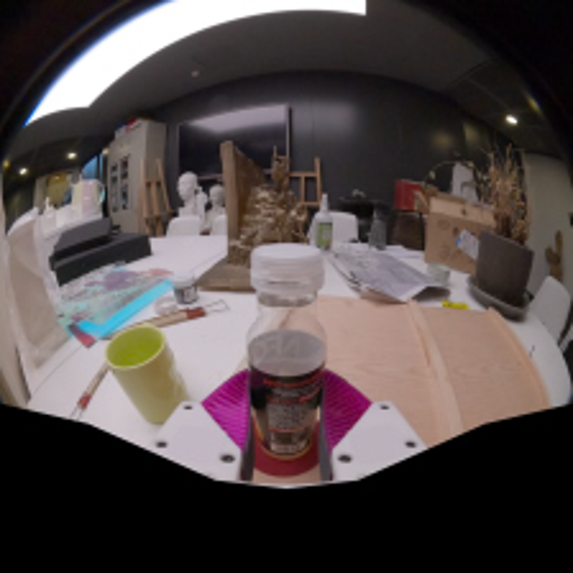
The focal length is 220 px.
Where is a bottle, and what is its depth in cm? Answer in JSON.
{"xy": [285, 344], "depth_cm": 10.1}
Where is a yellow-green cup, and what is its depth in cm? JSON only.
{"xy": [152, 384], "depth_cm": 17.5}
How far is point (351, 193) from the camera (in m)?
2.232
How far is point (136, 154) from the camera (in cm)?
194.2
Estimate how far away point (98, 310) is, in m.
0.352
